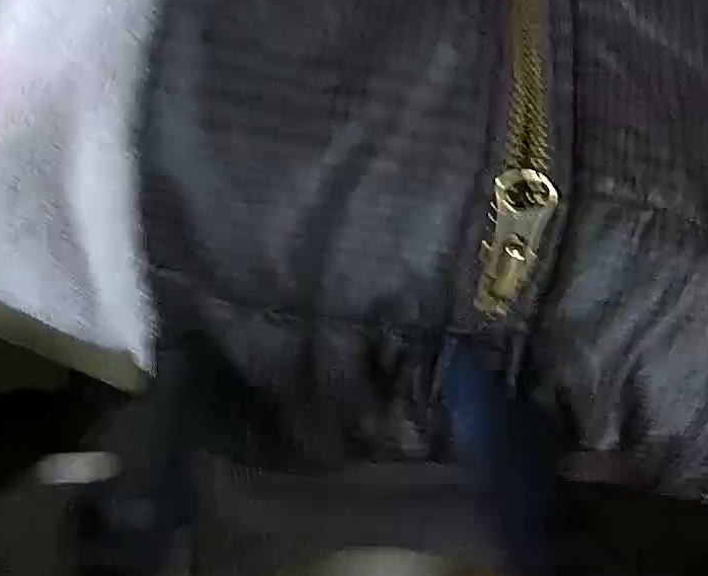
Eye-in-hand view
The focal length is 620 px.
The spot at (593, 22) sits 12.4 centimeters from the camera.
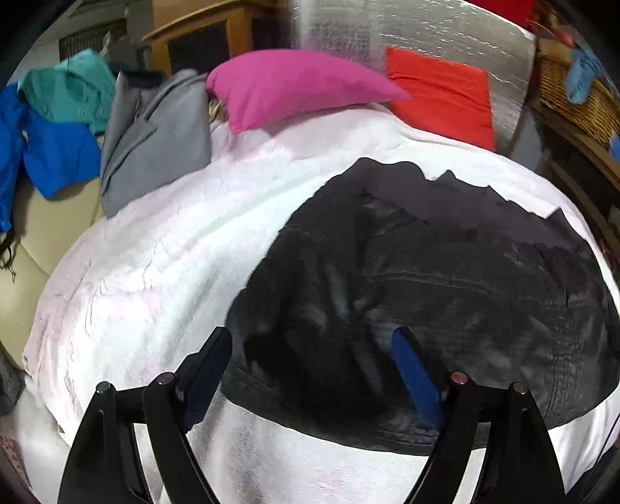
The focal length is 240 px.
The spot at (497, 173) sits 37.8 centimeters from the camera.
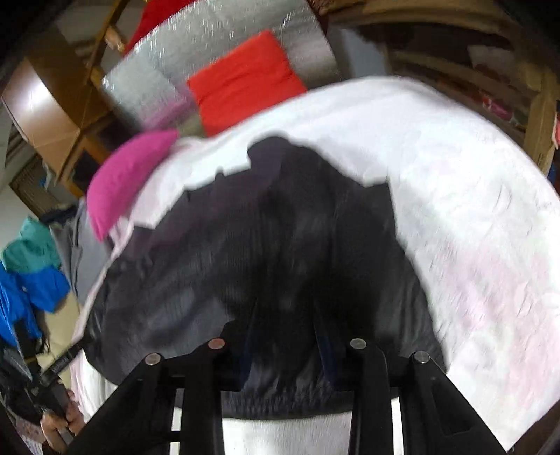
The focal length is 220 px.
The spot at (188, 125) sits 80.1 centimeters from the camera.
